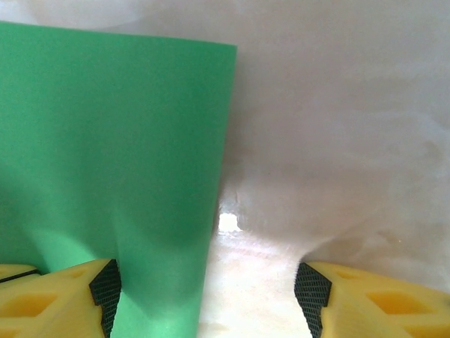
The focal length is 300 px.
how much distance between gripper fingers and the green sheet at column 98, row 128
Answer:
56 mm
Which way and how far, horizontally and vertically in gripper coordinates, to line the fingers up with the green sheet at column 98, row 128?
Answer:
33 mm to the left; 44 mm up
